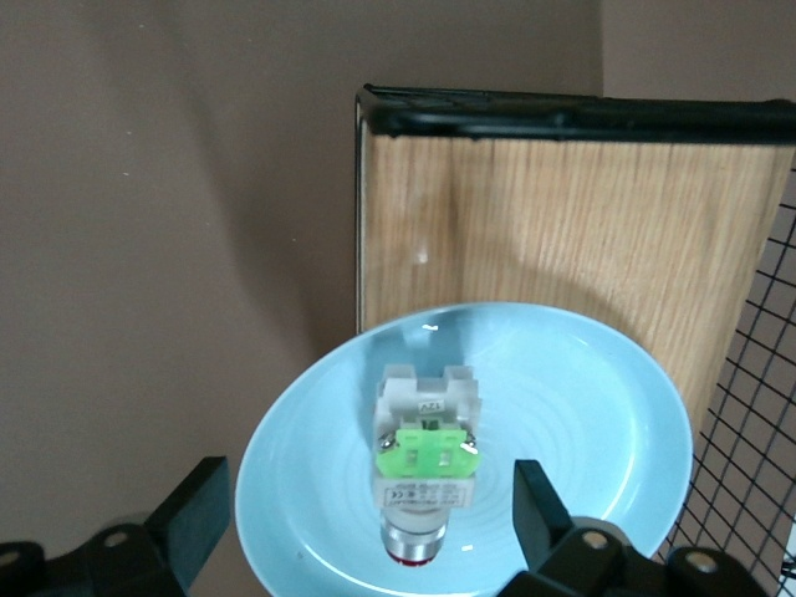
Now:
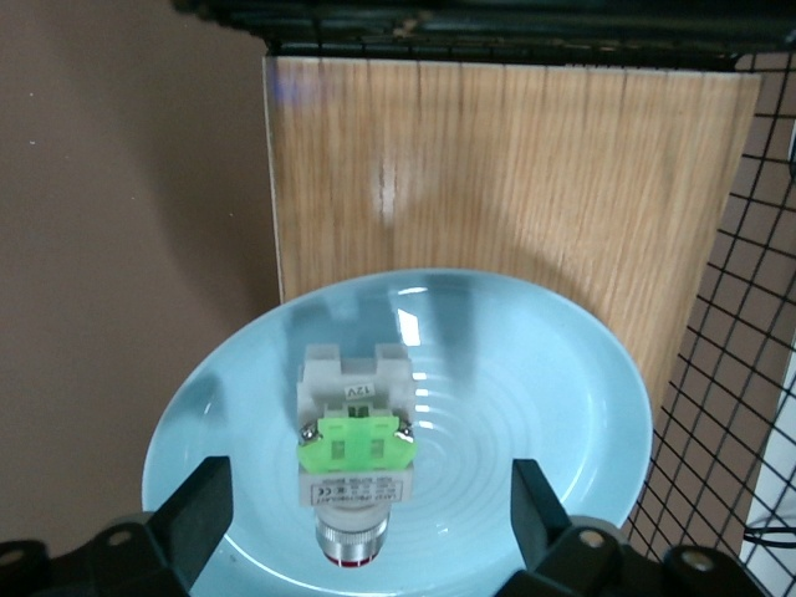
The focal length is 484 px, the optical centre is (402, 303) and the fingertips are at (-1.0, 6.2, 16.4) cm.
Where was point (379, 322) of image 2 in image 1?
[448, 347]
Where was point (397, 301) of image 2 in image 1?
[464, 329]
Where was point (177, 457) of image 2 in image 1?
[264, 460]
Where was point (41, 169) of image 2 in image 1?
[130, 197]
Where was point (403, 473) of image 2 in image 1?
[466, 481]
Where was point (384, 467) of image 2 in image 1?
[450, 475]
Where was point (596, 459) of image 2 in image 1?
[637, 479]
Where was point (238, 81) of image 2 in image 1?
[308, 121]
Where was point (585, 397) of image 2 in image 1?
[628, 420]
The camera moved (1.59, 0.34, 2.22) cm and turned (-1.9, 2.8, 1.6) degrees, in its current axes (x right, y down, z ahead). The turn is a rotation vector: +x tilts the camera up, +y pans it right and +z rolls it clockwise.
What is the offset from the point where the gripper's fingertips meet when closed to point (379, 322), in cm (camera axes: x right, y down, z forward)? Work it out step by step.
Same point in image 1: (448, 347)
Lens distortion: small
Without the rotation = (448, 347) rotated by (1.9, -2.8, -1.6) degrees = (425, 330)
Disparity in x = 425 − 379 = 46 px
Pixels from centre = 425 − 402 = 23 px
Depth = (focal length × move right − pixels from centre × move ahead) ÷ disparity = (484 × 1.59 − 23 × 2.22) ÷ 46 = (769.56 − 51.06) ÷ 46 = 718.5 ÷ 46 = 15.6 cm
Right of the camera = (x − centre x) × depth ÷ focal length = (379 − 402) × 15.6 ÷ 484 = -0.7 cm
Down from the camera = (y − centre y) × depth ÷ focal length = (322 − 303) × 15.6 ÷ 484 = 0.6 cm
From the fingertips = (right, down, depth) − fingertips = (-0.7, 0.6, 15.6) − (-1.0, 6.2, 16.4) = (0.3, -5.6, -0.8) cm
Would closing now pinch that exact spot? no
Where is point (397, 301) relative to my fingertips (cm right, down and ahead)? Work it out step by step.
Same point in image 1: (464, 329)
Lens distortion: small
Without the rotation = (464, 329) rotated by (1.9, -2.8, -1.6) degrees = (441, 311)
Disparity in x = 441 − 397 = 44 px
Pixels from centre = 441 − 402 = 39 px
Depth = (focal length × move right − pixels from centre × move ahead) ÷ disparity = (484 × 1.59 − 39 × 2.22) ÷ 44 = (769.56 − 86.58) ÷ 44 = 682.98 ÷ 44 = 15.5 cm
Right of the camera = (x − centre x) × depth ÷ focal length = (397 − 402) × 15.5 ÷ 484 = -0.2 cm
Down from the camera = (y − centre y) × depth ÷ focal length = (301 − 303) × 15.5 ÷ 484 = -0.1 cm
From the fingertips = (right, down, depth) − fingertips = (-0.2, -0.1, 15.5) − (-1.0, 6.2, 16.4) = (0.8, -6.3, -0.9) cm
Would closing now pinch that exact spot? no
